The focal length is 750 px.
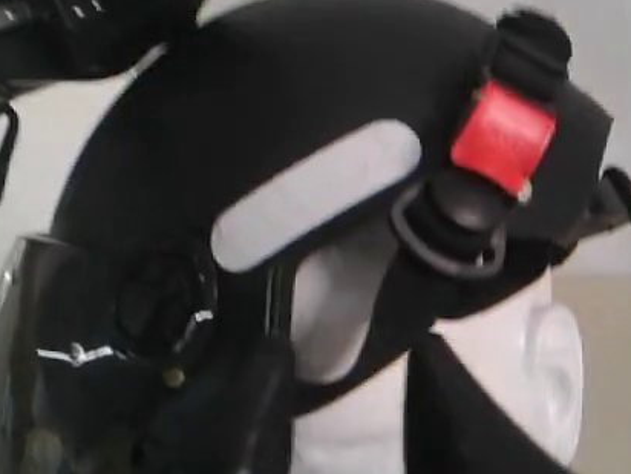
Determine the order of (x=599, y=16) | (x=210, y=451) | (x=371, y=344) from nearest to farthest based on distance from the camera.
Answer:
(x=210, y=451)
(x=371, y=344)
(x=599, y=16)

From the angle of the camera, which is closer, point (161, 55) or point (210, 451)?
point (210, 451)

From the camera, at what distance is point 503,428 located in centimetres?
9.0

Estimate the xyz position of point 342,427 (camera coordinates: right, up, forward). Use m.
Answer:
(0.007, -0.048, 0.197)

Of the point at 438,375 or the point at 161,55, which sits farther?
the point at 161,55

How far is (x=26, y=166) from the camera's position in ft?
2.87

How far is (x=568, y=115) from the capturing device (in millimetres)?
222

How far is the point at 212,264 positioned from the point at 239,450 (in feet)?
0.39

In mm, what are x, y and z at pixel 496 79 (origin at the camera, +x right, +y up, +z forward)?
(50, 43, 203)

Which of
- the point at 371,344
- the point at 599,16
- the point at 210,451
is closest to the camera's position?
the point at 210,451

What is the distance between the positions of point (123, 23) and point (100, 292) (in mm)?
93

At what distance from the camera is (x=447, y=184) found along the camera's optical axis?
0.19m

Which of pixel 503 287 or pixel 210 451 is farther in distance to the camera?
pixel 503 287

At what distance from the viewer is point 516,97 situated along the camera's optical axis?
0.20 m

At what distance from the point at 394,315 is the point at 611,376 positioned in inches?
19.98

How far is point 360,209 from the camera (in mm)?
198

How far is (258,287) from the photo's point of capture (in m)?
0.20

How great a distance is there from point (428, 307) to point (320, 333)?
29mm

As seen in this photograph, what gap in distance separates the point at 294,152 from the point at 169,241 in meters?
0.04

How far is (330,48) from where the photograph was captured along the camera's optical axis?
0.22 metres

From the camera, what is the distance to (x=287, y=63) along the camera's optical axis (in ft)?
0.73

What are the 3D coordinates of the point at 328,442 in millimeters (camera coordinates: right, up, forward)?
(3, -52, 197)
